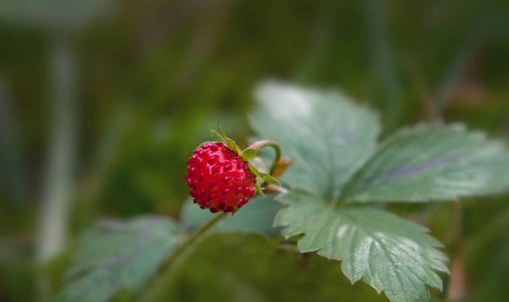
Q1. Planning a pinch grasp: is the wild strawberry narrower than the 2.6 cm finger gap?
Options: No | Yes
A1. Yes

Q2. depth from camera for the wild strawberry
Options: 15 cm | 22 cm
A2. 15 cm

